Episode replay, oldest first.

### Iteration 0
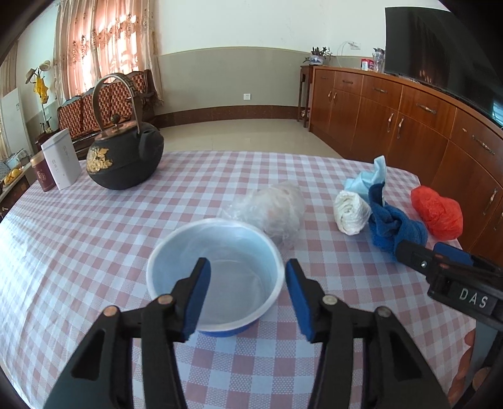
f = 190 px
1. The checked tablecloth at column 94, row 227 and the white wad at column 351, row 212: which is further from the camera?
the checked tablecloth
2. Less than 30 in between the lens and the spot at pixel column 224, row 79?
no
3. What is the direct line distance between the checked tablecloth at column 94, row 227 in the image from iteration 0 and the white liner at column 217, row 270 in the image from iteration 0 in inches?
approximately 7.7 in

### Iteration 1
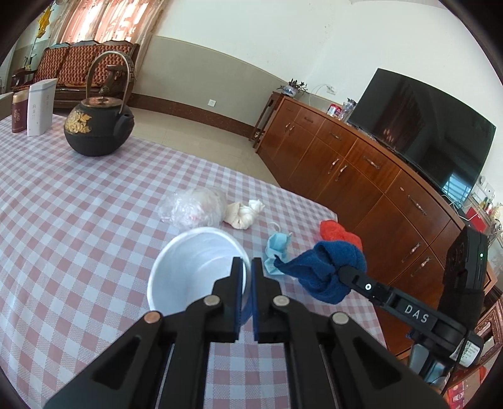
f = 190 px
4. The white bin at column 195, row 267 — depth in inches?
approximately 5.6 in
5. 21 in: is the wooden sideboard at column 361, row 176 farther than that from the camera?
yes
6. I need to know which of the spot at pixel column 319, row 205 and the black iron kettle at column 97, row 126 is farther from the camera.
the spot at pixel column 319, row 205
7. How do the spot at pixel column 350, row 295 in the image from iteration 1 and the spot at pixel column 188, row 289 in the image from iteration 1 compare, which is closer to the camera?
the spot at pixel column 188, row 289 in the image from iteration 1

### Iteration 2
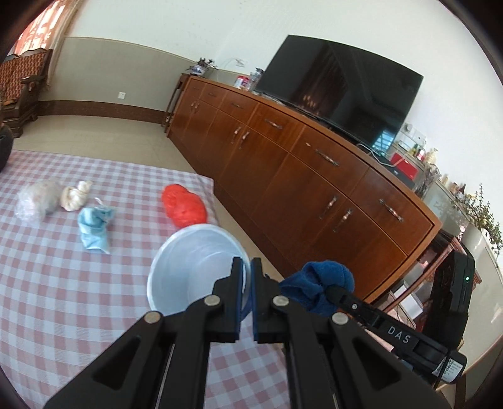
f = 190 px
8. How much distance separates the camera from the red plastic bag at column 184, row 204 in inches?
approximately 10.9 in
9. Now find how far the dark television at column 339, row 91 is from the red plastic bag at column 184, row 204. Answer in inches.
approximately 49.8 in
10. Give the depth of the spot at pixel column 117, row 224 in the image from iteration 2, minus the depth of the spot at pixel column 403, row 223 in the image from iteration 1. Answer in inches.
-18.4 in

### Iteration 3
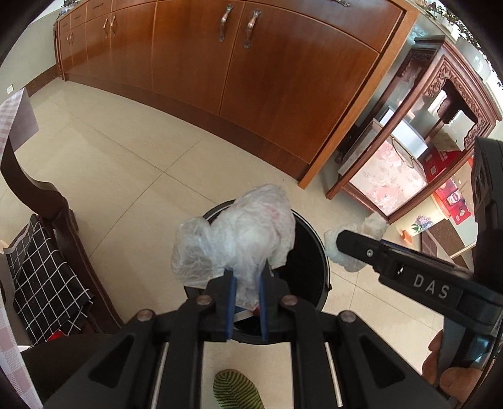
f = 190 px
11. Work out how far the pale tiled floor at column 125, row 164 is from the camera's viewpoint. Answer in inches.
approximately 23.3 in

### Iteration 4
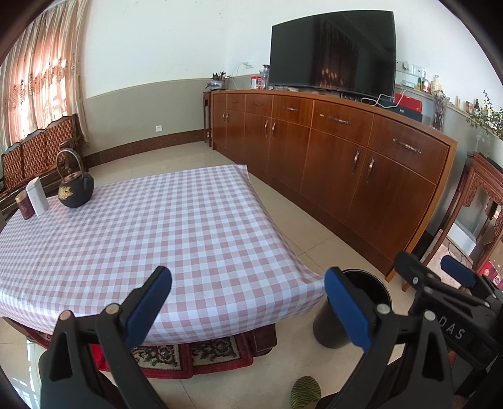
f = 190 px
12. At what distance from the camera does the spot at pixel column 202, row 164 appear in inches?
approximately 77.5 in
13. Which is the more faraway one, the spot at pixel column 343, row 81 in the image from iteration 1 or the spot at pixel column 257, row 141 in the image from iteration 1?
the spot at pixel column 257, row 141 in the image from iteration 1
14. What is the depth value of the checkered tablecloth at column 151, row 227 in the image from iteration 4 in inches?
approximately 15.7 in
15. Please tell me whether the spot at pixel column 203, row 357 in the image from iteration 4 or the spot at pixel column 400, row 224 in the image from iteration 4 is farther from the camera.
the spot at pixel column 400, row 224 in the image from iteration 4
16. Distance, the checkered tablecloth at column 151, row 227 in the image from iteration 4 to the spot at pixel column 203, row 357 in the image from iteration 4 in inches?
approximately 16.3 in
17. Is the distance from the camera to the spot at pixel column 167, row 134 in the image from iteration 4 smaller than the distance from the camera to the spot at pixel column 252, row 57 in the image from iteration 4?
no
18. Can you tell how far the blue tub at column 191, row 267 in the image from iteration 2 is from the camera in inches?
approximately 5.5 in
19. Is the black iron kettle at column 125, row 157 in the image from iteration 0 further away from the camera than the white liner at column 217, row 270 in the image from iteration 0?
yes
